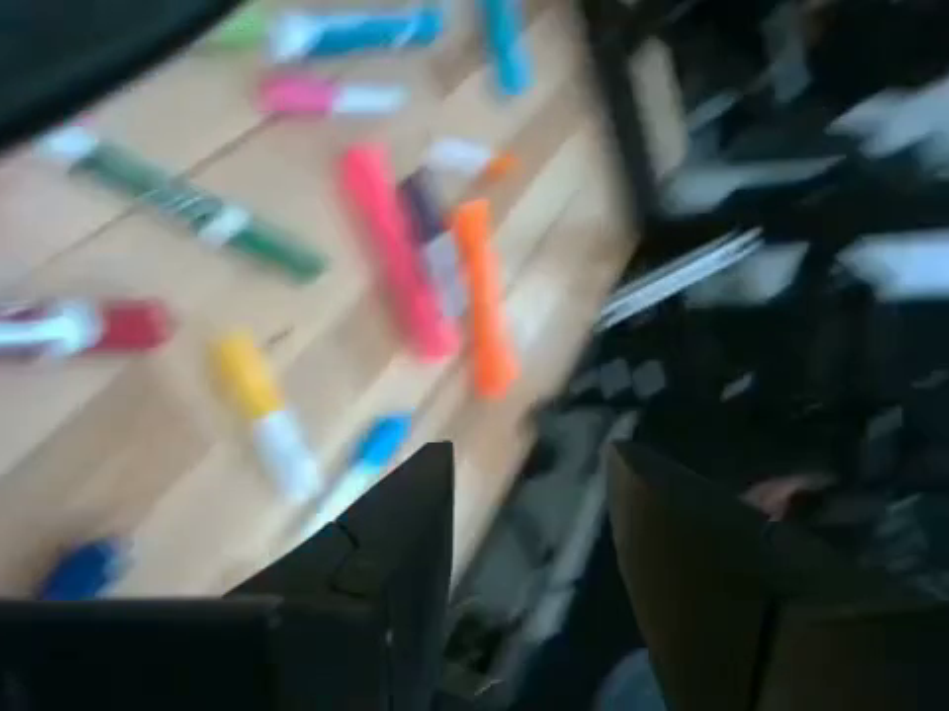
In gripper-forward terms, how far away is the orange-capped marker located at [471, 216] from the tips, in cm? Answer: 29.0 centimeters.
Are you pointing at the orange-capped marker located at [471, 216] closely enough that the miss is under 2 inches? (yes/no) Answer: Yes.
